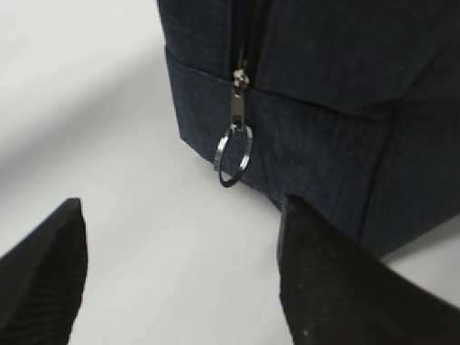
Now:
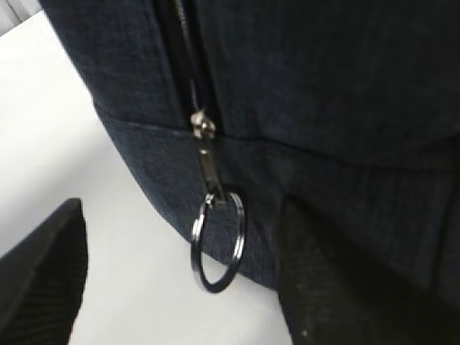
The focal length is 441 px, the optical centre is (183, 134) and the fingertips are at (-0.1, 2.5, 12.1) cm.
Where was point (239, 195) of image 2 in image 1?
[251, 129]
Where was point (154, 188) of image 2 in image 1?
[192, 115]
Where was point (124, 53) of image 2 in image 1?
[201, 22]
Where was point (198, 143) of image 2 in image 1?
[235, 90]
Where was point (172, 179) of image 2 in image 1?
[208, 111]
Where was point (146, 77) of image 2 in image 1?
[212, 40]
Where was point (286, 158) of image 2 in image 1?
[290, 108]
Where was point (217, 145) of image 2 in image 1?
[247, 93]
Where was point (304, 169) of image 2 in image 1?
[301, 116]
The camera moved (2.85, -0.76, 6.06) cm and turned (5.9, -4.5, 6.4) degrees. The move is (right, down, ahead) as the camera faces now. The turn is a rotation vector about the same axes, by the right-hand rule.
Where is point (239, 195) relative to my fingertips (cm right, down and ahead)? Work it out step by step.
Match in image 1: (251, 129)
Lens distortion: small
Corrected for the turn = (251, 129) rotated by (-5.9, 4.5, -6.4) degrees = (289, 165)
Shift in x = 289 - 239 = 50 px
Pixels from centre = 289 - 183 = 106 px
Depth = (focal length * move right - pixels from centre * move ahead) / shift = (441 * 2.85 - 106 * 6.06) / 50 = (1256.85 - 642.36) / 50 = 614.49 / 50 = 12.3 cm
Right of the camera = (x - centre x) * depth / focal length = (239 - 183) * 12.3 / 441 = 1.6 cm
Down from the camera = (y - centre y) * depth / focal length = (195 - 134) * 12.3 / 441 = 1.7 cm
From the fingertips = (right, down, depth) - fingertips = (1.6, 1.7, 12.3) - (-0.1, 2.5, 12.1) = (1.7, -0.8, 0.2) cm
Between the fingers? maybe
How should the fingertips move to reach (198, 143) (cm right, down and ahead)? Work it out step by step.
Match in image 1: (235, 90)
Lens distortion: small
Corrected for the turn = (235, 90) rotated by (-5.9, 4.5, -6.4) degrees = (267, 128)
Shift in x = 267 - 198 = 69 px
Pixels from centre = 267 - 183 = 84 px
Depth = (focal length * move right - pixels from centre * move ahead) / shift = (441 * 2.85 - 84 * 6.06) / 69 = (1256.85 - 509.04) / 69 = 747.81 / 69 = 10.8 cm
Right of the camera = (x - centre x) * depth / focal length = (198 - 183) * 10.8 / 441 = 0.4 cm
Down from the camera = (y - centre y) * depth / focal length = (143 - 134) * 10.8 / 441 = 0.2 cm
From the fingertips = (right, down, depth) - fingertips = (0.4, 0.2, 10.8) - (-0.1, 2.5, 12.1) = (0.5, -2.3, -1.3) cm
Between the fingers? no
